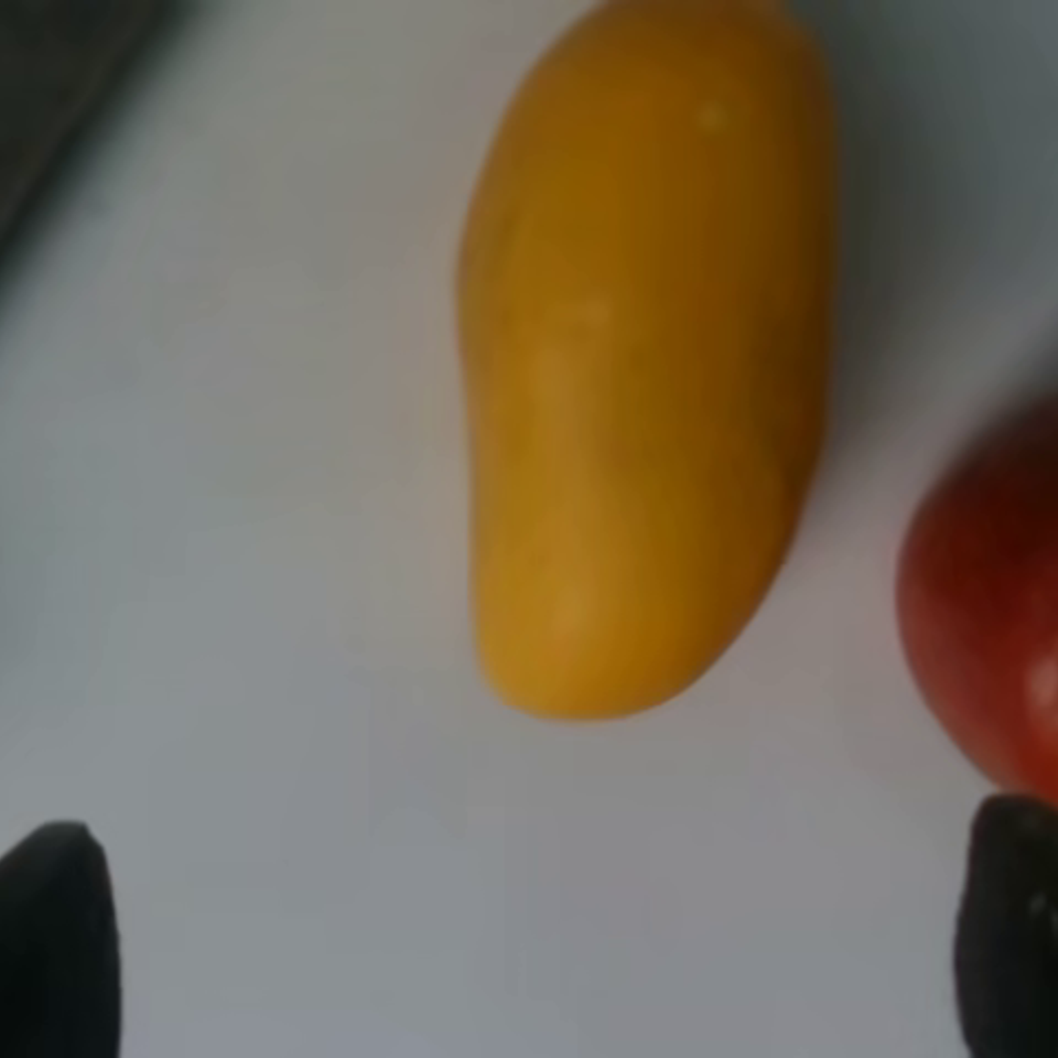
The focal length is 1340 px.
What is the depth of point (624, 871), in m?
0.28
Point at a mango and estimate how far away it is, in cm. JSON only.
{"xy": [649, 353], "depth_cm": 21.2}
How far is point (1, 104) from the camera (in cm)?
22.2
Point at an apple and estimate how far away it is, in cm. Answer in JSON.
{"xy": [1054, 620], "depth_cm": 22.9}
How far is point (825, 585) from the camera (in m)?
0.28
